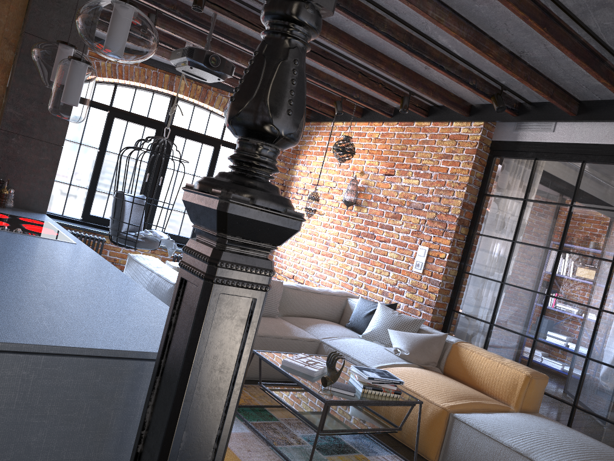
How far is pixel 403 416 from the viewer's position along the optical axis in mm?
3544

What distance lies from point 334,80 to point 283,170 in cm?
215

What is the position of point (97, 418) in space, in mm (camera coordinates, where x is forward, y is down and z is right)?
(1290, 453, -504)

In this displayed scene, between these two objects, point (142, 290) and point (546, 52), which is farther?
point (546, 52)

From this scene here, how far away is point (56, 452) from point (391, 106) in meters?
5.17

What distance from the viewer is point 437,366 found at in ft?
14.3

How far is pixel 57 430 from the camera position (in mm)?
1239

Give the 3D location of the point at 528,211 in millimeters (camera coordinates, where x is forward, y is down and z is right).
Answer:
(4646, -160, 1912)

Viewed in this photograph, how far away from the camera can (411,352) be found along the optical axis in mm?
4220

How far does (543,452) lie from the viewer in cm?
294

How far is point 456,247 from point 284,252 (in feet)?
8.67

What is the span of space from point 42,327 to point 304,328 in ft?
11.4

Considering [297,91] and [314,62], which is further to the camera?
[314,62]

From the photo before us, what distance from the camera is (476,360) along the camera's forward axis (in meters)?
4.12

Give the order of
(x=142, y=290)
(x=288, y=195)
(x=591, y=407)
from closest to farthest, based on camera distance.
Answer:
(x=142, y=290)
(x=591, y=407)
(x=288, y=195)

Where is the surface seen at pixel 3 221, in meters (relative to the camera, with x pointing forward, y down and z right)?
(2.94, -0.05, -1.66)

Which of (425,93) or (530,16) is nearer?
(530,16)

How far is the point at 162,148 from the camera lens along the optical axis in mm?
7017

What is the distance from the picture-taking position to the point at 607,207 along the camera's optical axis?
413 centimetres

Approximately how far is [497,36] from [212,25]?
213 cm

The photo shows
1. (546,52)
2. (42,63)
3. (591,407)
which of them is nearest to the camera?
(42,63)

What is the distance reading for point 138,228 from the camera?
5643 mm

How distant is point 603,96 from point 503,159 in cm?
109
